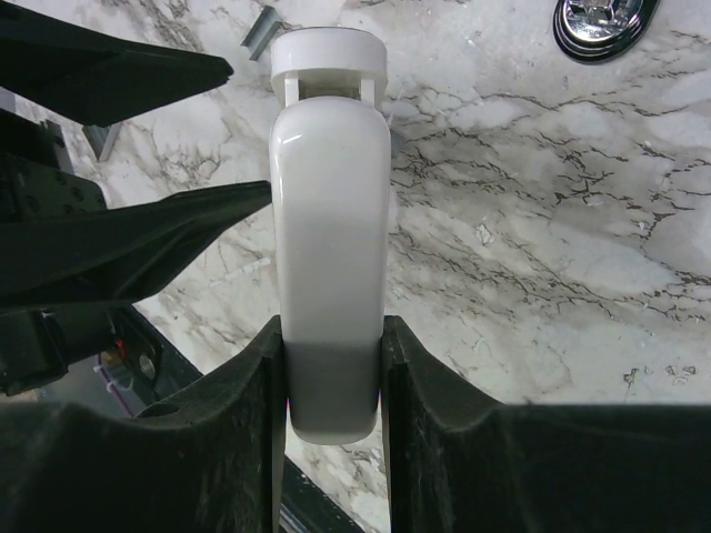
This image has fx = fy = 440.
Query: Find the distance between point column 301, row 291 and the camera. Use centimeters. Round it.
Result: 11 cm
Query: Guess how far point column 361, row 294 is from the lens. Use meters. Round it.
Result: 0.11 m
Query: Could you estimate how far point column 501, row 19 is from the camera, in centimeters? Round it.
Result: 20 cm
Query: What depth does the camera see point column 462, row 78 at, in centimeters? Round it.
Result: 22 cm
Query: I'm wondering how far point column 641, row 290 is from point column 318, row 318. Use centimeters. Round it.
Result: 16 cm
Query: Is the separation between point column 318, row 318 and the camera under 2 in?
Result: no
